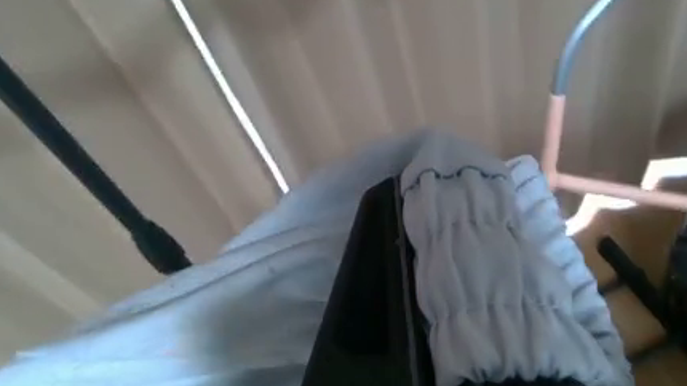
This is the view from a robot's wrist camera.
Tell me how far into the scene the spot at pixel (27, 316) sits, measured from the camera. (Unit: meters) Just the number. 1.021
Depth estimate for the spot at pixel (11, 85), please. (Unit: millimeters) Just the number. 392
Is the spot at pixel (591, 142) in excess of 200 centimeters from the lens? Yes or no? No
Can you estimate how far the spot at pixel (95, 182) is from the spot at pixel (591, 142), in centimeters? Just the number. 106.3
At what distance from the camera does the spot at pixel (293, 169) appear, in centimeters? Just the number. 92.1
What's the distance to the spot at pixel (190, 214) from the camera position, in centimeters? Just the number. 96.2
